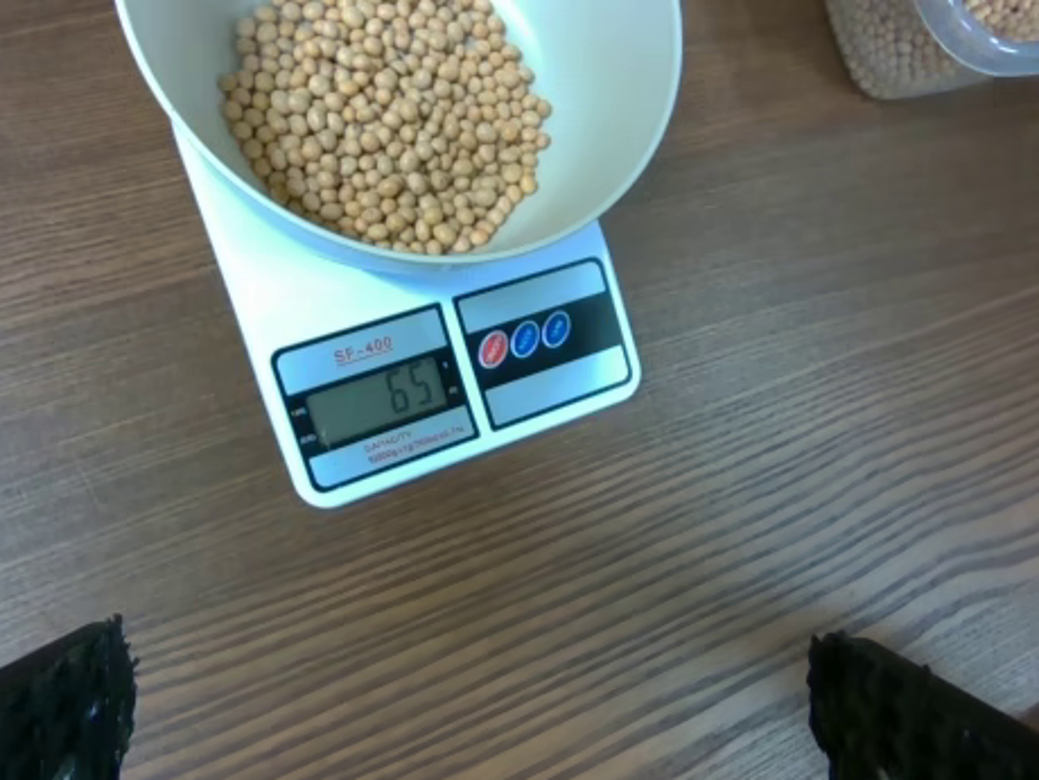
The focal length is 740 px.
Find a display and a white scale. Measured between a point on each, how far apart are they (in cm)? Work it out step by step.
Display: pixel (380, 399), depth ≈ 28.1 cm
White scale: pixel (421, 369), depth ≈ 28.6 cm
Gap across the image ≈ 1.9 cm
Depth gap = 28.6 − 28.1 = 0.5 cm
Straight-line distance = √(gap across the image² + depth gap²) = √(1.9² + 0.5²) = 2.0 cm
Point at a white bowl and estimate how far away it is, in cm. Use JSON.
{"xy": [601, 46], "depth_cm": 26.6}
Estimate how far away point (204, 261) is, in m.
0.285
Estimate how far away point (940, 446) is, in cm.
37.8
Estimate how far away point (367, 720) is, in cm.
28.5
